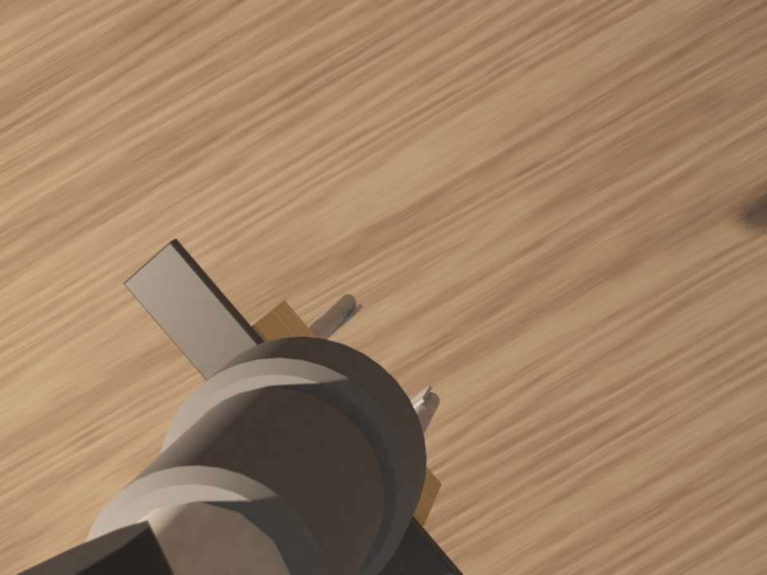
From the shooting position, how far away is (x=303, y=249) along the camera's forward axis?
76.7cm

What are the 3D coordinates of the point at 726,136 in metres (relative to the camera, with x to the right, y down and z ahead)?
(0.165, -0.073, 0.762)

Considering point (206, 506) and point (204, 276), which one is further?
point (204, 276)

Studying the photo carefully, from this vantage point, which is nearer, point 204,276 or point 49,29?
point 204,276

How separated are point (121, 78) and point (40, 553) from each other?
0.767 feet

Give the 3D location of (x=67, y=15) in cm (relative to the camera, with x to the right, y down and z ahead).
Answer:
(-15.2, -13.1, 76.5)

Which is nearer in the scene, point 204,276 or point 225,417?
point 225,417

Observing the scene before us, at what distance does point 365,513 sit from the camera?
36.2cm

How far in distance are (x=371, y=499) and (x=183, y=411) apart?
5.7cm

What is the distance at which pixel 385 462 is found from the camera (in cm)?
38.9

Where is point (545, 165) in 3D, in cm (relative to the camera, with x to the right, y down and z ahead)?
(7.8, -5.9, 76.4)

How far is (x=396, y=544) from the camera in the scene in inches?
15.54

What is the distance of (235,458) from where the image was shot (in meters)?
0.327

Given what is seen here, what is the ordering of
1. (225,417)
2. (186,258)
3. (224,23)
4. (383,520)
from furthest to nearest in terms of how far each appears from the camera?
(224,23), (186,258), (383,520), (225,417)

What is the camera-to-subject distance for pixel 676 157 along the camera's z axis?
2.501 ft

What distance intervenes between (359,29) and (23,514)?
286 millimetres

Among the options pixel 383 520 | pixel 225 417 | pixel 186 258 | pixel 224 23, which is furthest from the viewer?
pixel 224 23

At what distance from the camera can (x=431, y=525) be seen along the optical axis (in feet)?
2.526

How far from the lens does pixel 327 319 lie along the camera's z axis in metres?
0.494

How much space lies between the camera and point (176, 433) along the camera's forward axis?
0.397 metres

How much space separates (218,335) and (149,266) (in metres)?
0.026

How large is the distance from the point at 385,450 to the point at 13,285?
42.4cm

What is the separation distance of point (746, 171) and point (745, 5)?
0.260ft
